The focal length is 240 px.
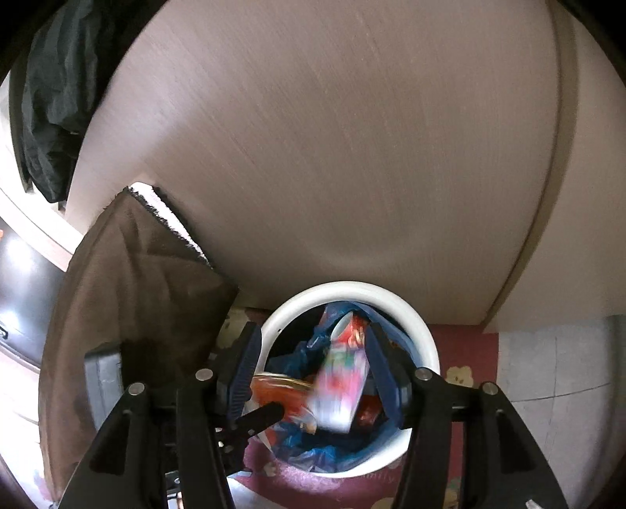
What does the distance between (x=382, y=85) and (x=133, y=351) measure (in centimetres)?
30.0

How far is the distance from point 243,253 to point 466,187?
26.2 centimetres

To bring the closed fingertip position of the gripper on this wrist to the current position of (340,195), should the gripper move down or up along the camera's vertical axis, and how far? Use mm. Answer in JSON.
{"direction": "up", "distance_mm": 87}

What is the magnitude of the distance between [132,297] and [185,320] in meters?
0.072

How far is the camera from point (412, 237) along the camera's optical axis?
19.1 cm

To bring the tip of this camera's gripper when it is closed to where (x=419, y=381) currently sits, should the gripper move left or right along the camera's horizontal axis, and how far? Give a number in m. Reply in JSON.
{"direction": "right", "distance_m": 0.036}

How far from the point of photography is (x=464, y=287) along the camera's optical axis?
23.9 cm

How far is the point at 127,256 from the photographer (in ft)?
0.637

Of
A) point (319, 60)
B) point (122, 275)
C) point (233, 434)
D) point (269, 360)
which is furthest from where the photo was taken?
point (269, 360)

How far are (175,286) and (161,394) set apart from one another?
0.674ft

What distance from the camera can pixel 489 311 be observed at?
277mm

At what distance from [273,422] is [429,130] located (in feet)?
0.727

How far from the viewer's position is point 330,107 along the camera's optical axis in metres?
0.109

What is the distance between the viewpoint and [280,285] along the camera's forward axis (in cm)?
37.5

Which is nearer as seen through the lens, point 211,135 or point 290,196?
point 211,135

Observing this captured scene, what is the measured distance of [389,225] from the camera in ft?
0.610

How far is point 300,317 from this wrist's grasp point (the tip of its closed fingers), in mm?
182

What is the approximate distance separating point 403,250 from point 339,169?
0.343 feet

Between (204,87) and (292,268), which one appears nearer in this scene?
(204,87)

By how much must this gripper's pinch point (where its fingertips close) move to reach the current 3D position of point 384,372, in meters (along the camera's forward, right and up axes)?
(-0.045, 0.027, -0.005)

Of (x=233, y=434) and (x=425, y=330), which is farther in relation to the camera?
(x=425, y=330)

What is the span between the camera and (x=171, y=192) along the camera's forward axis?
21.4cm

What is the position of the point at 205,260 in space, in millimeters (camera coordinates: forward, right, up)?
(283, -134, 6)

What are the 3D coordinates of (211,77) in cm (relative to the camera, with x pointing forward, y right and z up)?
(9.9, -5.8, 10.8)

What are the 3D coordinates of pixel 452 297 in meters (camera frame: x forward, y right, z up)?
(0.269, 0.180, -0.042)

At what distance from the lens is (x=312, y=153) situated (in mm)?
142

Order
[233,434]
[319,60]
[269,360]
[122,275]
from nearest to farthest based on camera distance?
[319,60], [233,434], [122,275], [269,360]
